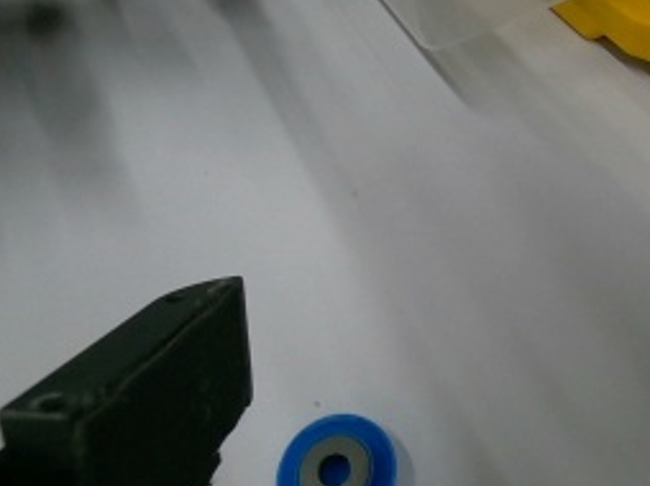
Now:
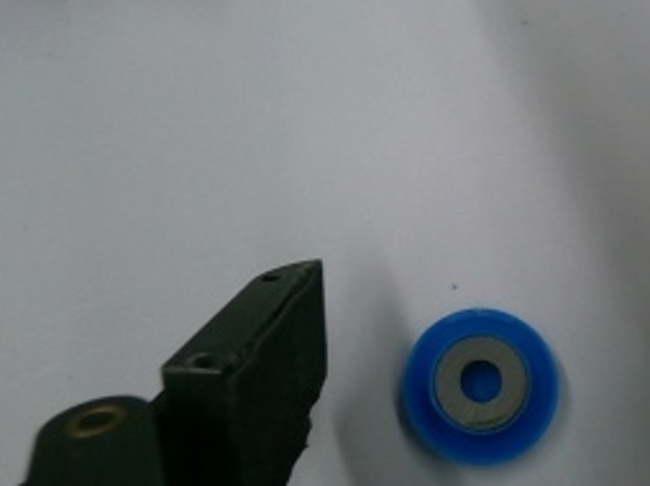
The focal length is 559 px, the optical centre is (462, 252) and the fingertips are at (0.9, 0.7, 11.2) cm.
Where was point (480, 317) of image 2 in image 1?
[331, 420]
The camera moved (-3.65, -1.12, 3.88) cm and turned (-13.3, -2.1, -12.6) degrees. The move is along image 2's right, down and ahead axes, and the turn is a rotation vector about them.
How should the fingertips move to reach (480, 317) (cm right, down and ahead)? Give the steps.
Same point in image 1: (331, 420)
Lens distortion: small
With the camera's turn undone = (331, 420) rotated by (13.3, 2.1, 12.6) degrees = (338, 257)
Disparity in x = 338 - 480 = -142 px
Pixels from centre = 338 - 462 = -124 px
Depth = (focal length * move right - pixels from centre * move ahead) / disparity = (559 * (-3.65) - (-124) * 3.88) / (-142) = (-2040.35 - (-481.12)) / (-142) = -1559.23 / (-142) = 11.0 cm
Right of the camera = (x - centre x) * depth / focal length = (480 - 462) * 11.0 / 559 = 0.4 cm
Down from the camera = (y - centre y) * depth / focal length = (317 - 252) * 11.0 / 559 = 1.3 cm
From the fingertips = (right, down, depth) - fingertips = (0.4, 1.3, 11.0) - (0.9, 0.7, 11.2) = (-0.5, 0.6, -0.2) cm
Between the fingers? yes
